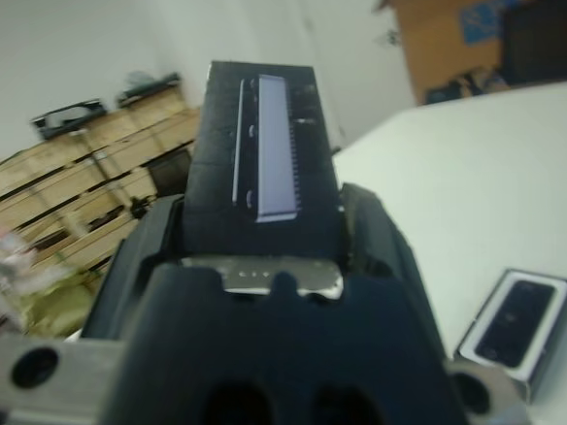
<question>Guess how far the box at (x=516, y=321) is from the lens. Use metres. Just the number.</question>
<answer>0.22</answer>
<question>Relative to the camera, is point (x=51, y=120) nearer than the lid at (x=263, y=146)?</question>
<answer>no</answer>
<question>distance point (x=127, y=221) and the lid at (x=263, y=146)
Use metres. Just the number.</question>
<answer>2.40</answer>
